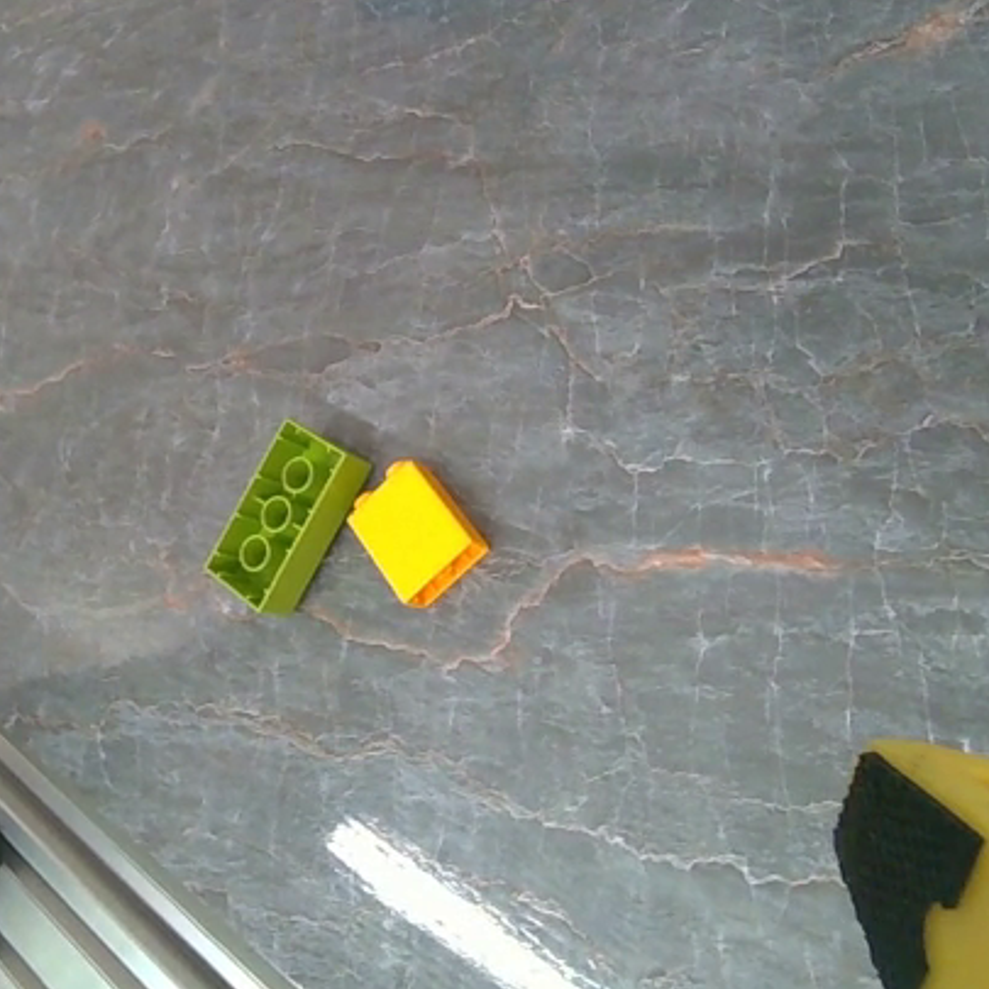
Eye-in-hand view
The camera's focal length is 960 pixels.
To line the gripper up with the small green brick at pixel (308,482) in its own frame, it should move 2 centimeters to the left and 9 centimeters down.
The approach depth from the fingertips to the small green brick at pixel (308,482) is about 23 centimeters.
